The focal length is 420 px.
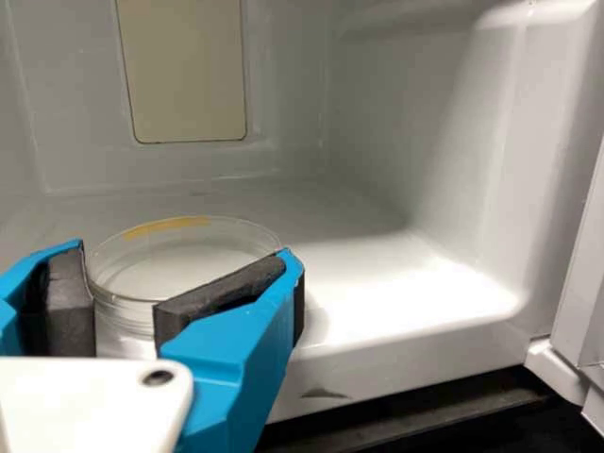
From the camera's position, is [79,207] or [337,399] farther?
[79,207]

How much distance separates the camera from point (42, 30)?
0.36m

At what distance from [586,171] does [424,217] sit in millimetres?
119

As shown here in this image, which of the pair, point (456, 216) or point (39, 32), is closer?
point (456, 216)

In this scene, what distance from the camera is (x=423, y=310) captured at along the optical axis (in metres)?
0.21

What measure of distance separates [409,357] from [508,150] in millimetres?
112

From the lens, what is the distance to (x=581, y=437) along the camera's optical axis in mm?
217

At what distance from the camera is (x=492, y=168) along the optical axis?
0.730 ft

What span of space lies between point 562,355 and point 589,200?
0.248ft

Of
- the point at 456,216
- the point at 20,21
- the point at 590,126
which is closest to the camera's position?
the point at 590,126

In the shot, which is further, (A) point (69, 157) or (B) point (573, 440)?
(A) point (69, 157)

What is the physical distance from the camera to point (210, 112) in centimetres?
42.0

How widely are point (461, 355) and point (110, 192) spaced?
0.34 metres

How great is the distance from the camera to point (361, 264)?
262 millimetres

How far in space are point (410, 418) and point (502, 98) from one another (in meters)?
0.16

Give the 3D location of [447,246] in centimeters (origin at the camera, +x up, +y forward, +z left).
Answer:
(-1.4, 26.6, -9.3)

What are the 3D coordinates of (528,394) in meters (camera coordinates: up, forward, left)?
(-0.088, 0.220, -0.119)

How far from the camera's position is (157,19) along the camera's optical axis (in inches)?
14.90

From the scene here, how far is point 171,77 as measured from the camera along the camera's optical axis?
0.40 metres

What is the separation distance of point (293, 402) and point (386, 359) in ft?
0.15

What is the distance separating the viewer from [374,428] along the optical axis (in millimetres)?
201

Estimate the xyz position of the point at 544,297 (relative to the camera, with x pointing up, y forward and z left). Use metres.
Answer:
(-0.036, 0.209, -0.120)

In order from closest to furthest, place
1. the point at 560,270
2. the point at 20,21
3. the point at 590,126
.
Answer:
the point at 590,126, the point at 560,270, the point at 20,21
